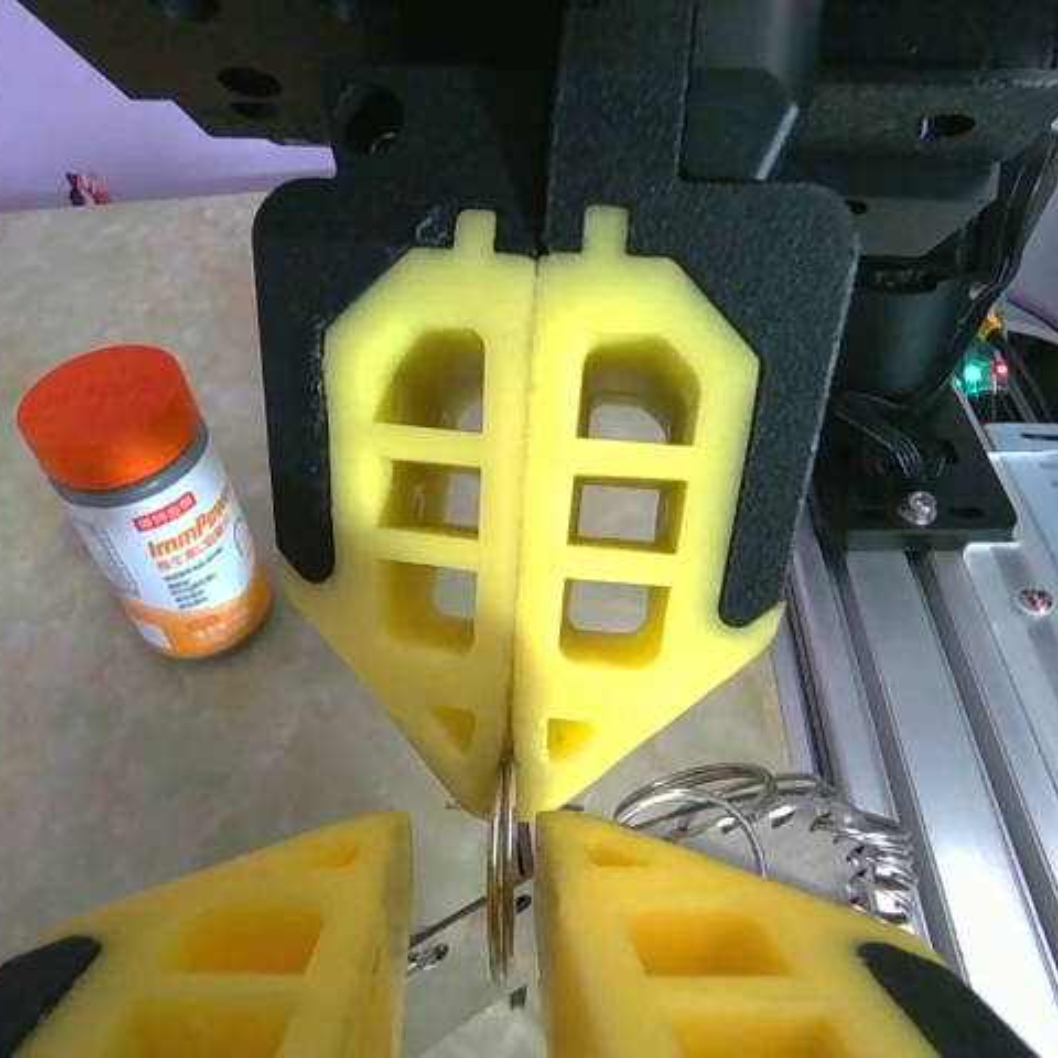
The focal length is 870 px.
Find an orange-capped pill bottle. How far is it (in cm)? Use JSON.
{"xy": [111, 424], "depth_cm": 25.5}
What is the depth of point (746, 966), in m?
0.070
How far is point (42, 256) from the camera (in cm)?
59.9
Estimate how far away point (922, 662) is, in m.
0.292
